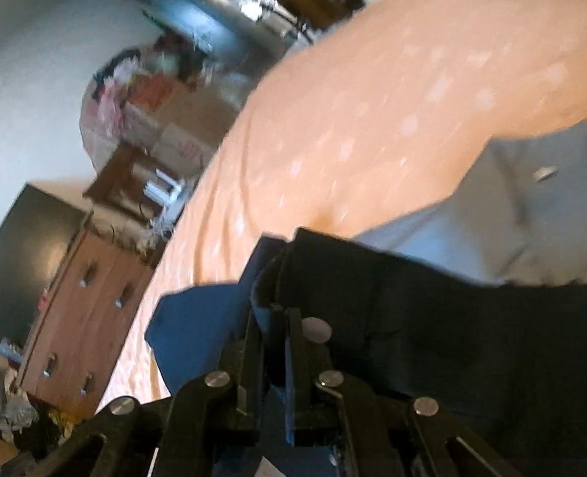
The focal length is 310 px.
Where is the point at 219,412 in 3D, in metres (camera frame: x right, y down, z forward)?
(-0.018, 0.044, 0.066)

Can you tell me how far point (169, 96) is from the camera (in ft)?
5.130

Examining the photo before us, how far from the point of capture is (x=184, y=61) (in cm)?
182.6

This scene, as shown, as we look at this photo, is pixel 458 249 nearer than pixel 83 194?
Yes

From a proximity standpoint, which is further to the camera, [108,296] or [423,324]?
[108,296]

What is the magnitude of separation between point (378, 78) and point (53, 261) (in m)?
1.511

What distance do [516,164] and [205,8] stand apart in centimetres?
277.8

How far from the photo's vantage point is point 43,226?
1.164m

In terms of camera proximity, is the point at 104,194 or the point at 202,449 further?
the point at 104,194

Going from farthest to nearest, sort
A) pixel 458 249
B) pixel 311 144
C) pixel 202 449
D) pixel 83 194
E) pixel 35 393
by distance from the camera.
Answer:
pixel 83 194 > pixel 35 393 > pixel 311 144 > pixel 458 249 > pixel 202 449

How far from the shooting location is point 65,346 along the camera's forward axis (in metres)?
1.000

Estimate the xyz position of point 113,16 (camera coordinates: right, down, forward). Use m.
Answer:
(-1.412, -1.831, 1.641)

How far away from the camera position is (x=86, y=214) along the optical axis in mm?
1292

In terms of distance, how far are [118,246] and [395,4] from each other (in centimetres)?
142.5

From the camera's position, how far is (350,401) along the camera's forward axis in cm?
6.8

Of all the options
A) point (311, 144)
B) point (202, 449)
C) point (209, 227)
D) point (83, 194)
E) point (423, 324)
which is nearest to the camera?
point (202, 449)

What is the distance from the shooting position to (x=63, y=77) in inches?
54.62

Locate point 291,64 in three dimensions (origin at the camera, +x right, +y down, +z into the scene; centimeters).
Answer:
(0.1, -62.1, 96.2)

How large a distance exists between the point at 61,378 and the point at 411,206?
148.8 centimetres

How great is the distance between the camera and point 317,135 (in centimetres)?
48.1

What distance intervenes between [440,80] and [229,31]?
2.405m

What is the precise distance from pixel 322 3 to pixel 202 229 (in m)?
1.560

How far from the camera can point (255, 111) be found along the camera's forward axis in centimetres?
90.6
